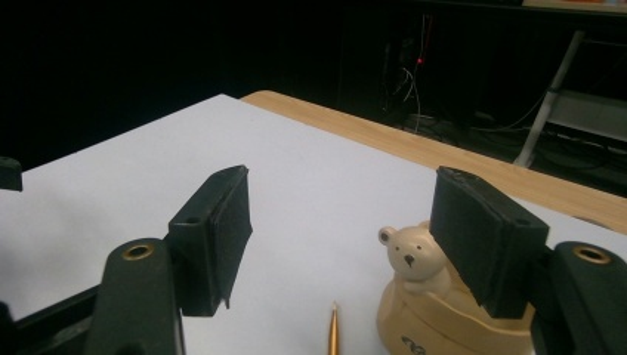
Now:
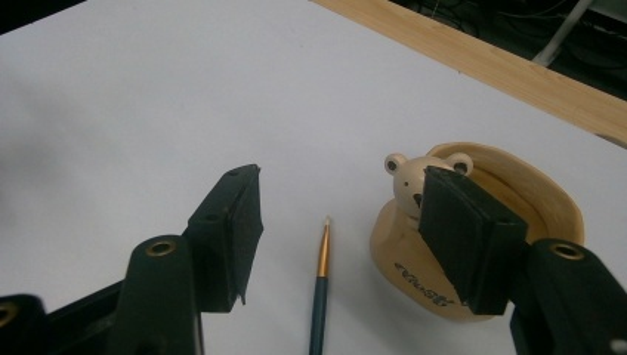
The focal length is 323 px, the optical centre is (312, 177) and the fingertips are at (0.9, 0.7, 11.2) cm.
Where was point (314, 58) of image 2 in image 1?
[313, 167]
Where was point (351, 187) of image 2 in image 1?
[353, 274]
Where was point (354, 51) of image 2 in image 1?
[347, 160]
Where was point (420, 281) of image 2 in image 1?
[427, 352]
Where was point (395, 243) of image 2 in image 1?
[398, 314]
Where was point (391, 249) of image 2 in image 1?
[395, 322]
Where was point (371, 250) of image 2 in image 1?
[378, 331]
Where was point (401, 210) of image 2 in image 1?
[399, 277]
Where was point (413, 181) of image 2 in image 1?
[403, 245]
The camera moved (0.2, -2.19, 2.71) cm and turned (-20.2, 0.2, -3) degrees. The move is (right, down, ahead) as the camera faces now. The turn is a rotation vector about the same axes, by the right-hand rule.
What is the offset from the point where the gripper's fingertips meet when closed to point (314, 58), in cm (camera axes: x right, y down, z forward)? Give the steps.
In image 1: (313, 167)
Lens distortion: small
With the camera's turn undone = (313, 167) rotated by (20.2, -0.2, 3) degrees = (316, 47)
Disparity in y = 47 − 58 = -11 px
Pixels from centre = 47 − 177 = -130 px
Depth = (focal length × move down − pixels from centre × move ahead) ÷ disparity = (323 × (-2.19) − (-130) × 2.71) ÷ (-11) = (-707.37 − (-352.3)) ÷ (-11) = -355.07 ÷ (-11) = 32.3 cm
Right of the camera = (x − centre x) × depth ÷ focal length = (314 − 312) × 32.3 ÷ 323 = 0.2 cm
Down from the camera = (y − centre y) × depth ÷ focal length = (58 − 177) × 32.3 ÷ 323 = -11.9 cm
From the fingertips = (right, down, depth) − fingertips = (0.2, -11.9, 32.3) − (0.9, 0.7, 11.2) = (-0.7, -12.6, 21.1) cm
Between the fingers? no
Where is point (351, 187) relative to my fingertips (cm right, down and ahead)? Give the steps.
In image 1: (353, 274)
Lens distortion: small
With the camera's turn undone = (353, 274) rotated by (20.2, -0.2, 3) degrees = (348, 159)
Disparity in y = 159 − 187 = -28 px
Pixels from centre = 159 − 177 = -18 px
Depth = (focal length × move down − pixels from centre × move ahead) ÷ disparity = (323 × (-2.19) − (-18) × 2.71) ÷ (-28) = (-707.37 − (-48.78)) ÷ (-28) = -658.59 ÷ (-28) = 23.5 cm
Right of the camera = (x − centre x) × depth ÷ focal length = (351 − 312) × 23.5 ÷ 323 = 2.8 cm
Down from the camera = (y − centre y) × depth ÷ focal length = (187 − 177) × 23.5 ÷ 323 = 0.7 cm
From the fingertips = (right, down, depth) − fingertips = (2.8, 0.7, 23.5) − (0.9, 0.7, 11.2) = (1.9, 0.0, 12.3) cm
Between the fingers? no
